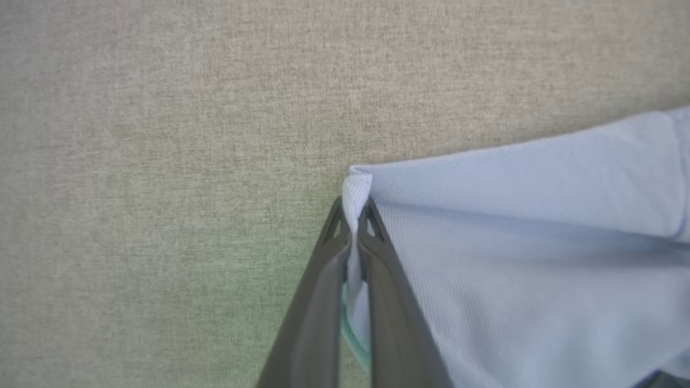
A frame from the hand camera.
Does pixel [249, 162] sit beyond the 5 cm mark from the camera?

yes

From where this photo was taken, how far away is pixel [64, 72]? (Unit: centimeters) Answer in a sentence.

The z-distance from the camera to pixel [64, 72] is 11 cm.

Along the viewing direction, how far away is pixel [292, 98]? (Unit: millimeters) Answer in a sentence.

In this image, the depth of pixel [292, 98] is roughly 106 mm.

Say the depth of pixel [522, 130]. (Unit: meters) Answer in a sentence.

Seen from the camera, pixel [522, 130] lies at a depth of 0.10 m.

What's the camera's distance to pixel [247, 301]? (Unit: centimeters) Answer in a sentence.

The range from the camera to pixel [247, 301] is 11 cm.

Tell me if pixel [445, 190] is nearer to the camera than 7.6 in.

yes

